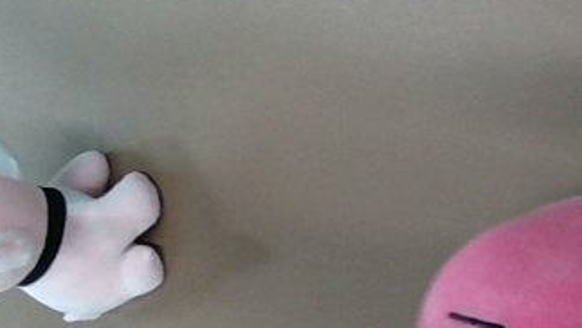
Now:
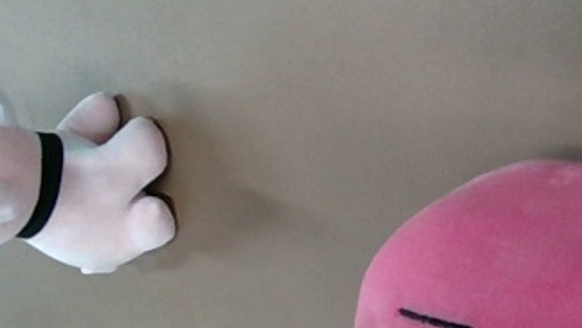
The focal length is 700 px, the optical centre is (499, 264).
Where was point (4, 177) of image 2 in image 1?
[21, 226]
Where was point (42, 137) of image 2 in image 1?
[45, 191]
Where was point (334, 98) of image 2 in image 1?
[333, 152]
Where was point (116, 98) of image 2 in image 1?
[107, 155]
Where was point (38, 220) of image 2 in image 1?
[41, 268]
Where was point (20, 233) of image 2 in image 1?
[23, 280]
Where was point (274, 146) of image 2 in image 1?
[273, 196]
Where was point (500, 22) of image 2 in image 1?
[486, 90]
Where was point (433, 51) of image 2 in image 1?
[427, 113]
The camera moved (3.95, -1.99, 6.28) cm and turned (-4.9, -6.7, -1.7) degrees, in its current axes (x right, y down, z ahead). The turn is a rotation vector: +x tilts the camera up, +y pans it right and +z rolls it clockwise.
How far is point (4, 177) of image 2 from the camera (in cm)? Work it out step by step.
Match in image 1: (21, 226)
Lens distortion: too large to triangulate
Depth ≈ 40.8 cm
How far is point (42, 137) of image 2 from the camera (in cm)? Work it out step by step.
Match in image 1: (45, 191)
Lens distortion: too large to triangulate
Depth ≈ 44.7 cm
